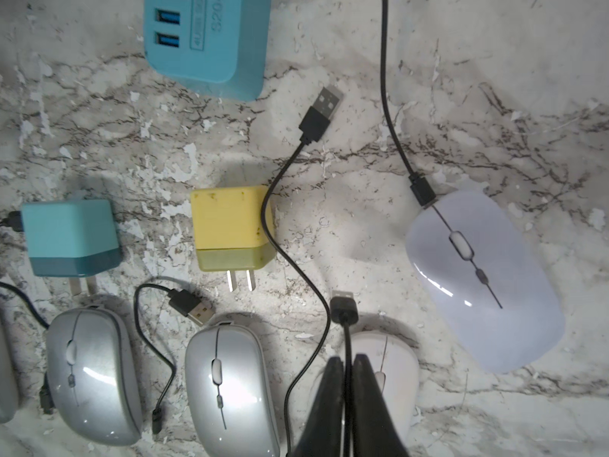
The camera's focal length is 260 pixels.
How big a vertical shift, in the tool frame, aims the gripper at the teal charger at (70, 237) in cm?
=> up by 1.4
Estimate how much forward motion is left before the fingertips draw even with the teal charger at (70, 237). Measure in cm.
=> 7.2
How far is the teal charger at (70, 237) laterally from where the fingertips are in cm?
=> left by 16.5
